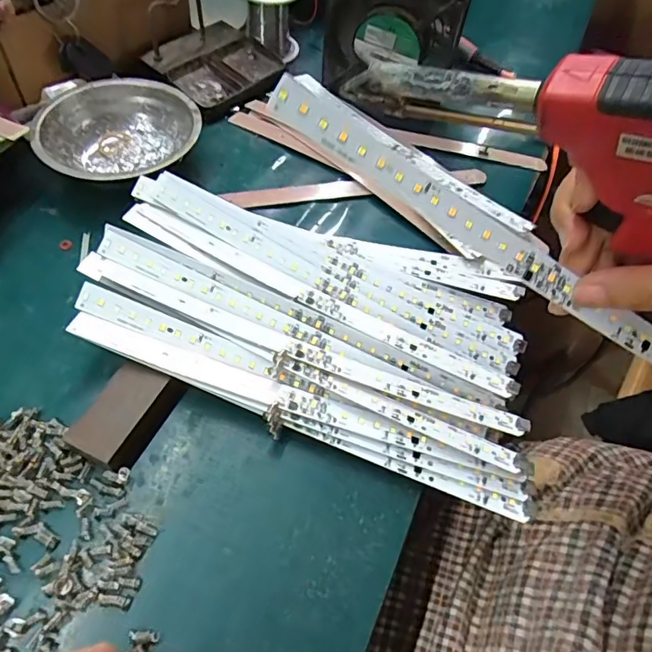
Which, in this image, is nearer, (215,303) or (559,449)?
(215,303)

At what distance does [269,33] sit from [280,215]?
0.241 metres

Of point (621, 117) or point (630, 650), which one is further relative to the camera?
point (630, 650)

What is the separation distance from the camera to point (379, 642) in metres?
0.352

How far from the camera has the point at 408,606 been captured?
0.359 m

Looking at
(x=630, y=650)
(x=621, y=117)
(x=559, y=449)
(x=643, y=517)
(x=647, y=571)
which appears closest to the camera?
(x=621, y=117)

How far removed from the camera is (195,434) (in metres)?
0.313

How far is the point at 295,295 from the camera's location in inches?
13.93

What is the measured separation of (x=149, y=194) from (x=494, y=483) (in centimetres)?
30.1

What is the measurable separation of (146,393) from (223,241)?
123mm

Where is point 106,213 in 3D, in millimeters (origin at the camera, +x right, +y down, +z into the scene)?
(-172, -87, 401)

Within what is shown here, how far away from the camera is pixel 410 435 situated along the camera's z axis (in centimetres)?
30.7

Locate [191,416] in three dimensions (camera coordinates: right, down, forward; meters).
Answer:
(-0.083, 0.056, 0.319)

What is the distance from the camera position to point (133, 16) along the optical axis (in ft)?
1.617

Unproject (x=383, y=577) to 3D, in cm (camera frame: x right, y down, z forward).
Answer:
(3.1, 13.7, 28.0)

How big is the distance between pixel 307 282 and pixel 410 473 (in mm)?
146

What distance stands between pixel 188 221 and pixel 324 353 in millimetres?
142

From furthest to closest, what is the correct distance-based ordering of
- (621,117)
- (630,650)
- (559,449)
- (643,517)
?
1. (559,449)
2. (643,517)
3. (630,650)
4. (621,117)

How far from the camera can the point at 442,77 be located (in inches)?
9.14

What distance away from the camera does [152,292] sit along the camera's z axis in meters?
0.329

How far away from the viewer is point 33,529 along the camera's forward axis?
273 millimetres

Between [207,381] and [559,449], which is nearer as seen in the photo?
[207,381]

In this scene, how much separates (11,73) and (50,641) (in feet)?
1.396
